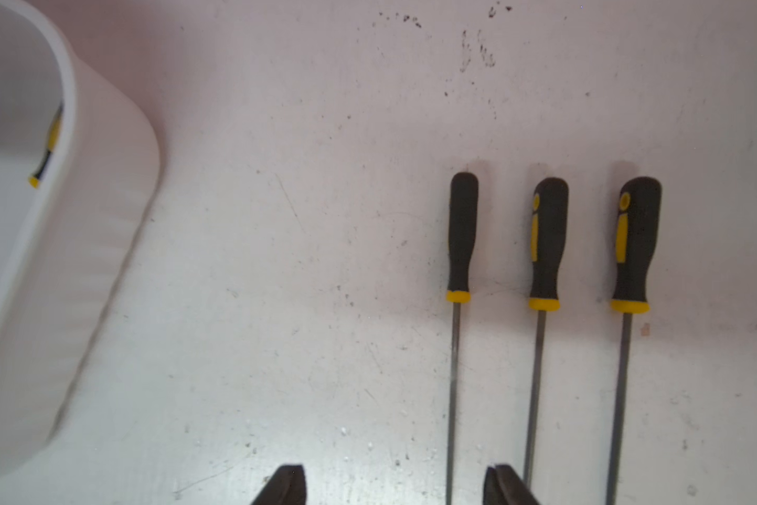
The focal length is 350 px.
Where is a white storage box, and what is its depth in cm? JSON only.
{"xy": [21, 252], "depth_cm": 15.1}
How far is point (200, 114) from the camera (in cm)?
21.0
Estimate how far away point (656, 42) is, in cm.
18.9
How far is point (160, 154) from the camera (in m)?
0.211
